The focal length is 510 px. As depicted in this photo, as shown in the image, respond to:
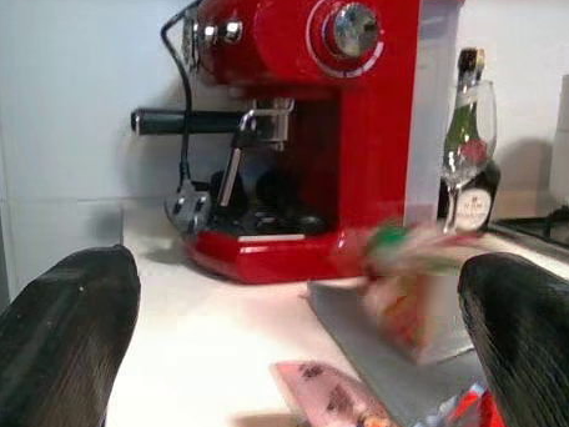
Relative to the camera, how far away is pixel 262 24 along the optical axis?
0.423 metres

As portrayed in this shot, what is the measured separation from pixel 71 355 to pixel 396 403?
24.1 centimetres

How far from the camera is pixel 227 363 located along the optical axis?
316 millimetres

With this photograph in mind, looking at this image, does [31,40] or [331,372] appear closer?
[331,372]

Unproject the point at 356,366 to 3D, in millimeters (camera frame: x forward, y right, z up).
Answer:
(313, 44, -94)

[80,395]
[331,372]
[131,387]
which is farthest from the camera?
[131,387]

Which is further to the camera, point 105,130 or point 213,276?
point 105,130

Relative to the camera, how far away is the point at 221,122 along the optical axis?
51.1cm

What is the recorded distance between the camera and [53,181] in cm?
59.6

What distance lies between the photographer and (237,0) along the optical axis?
437 mm

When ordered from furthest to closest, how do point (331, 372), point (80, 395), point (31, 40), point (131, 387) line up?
point (31, 40) → point (131, 387) → point (331, 372) → point (80, 395)

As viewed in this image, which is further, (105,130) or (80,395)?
(105,130)

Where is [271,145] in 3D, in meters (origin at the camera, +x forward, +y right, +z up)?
(0.531, -0.015, 0.071)

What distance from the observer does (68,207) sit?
60.7 cm

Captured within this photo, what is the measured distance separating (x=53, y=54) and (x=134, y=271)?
0.566m

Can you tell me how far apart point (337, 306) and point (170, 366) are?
0.151 metres

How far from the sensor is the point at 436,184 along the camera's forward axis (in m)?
0.514

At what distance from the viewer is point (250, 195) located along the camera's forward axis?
2.031 feet

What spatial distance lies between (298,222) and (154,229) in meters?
0.225

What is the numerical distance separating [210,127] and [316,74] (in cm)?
12.7

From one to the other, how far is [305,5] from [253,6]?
0.142 ft

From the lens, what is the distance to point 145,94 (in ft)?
1.997

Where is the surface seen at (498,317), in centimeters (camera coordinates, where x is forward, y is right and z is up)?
(8.6, 3.6, -1.8)
